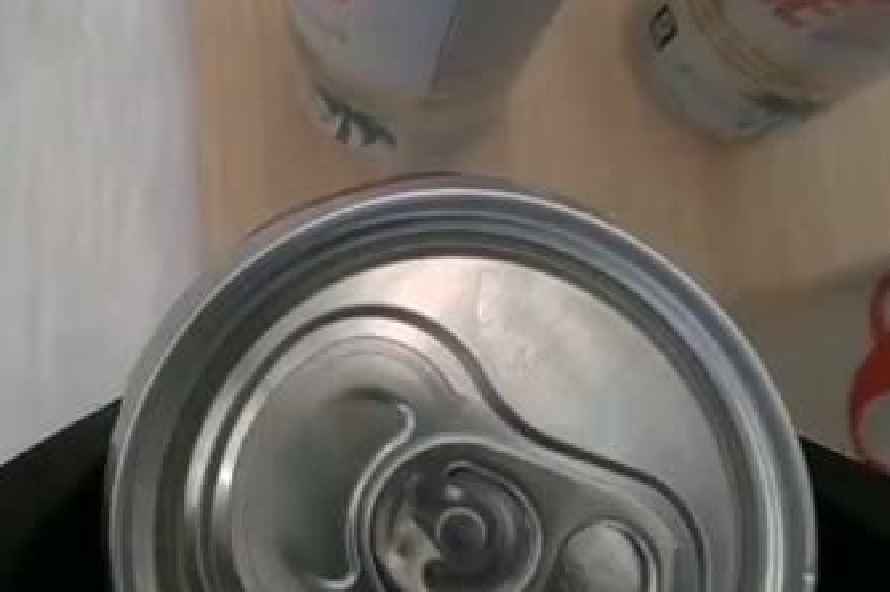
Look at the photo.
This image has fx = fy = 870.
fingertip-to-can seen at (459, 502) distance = 3.3 cm
